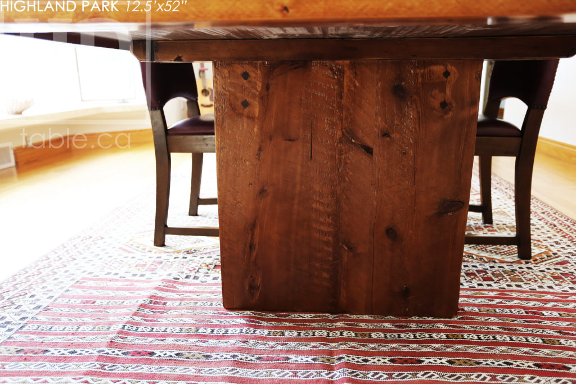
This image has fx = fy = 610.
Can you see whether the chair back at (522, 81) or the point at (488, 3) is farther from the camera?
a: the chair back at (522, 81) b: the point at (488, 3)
a

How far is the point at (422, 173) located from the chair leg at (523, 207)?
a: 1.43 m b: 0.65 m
b

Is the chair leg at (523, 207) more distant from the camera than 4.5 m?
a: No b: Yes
a

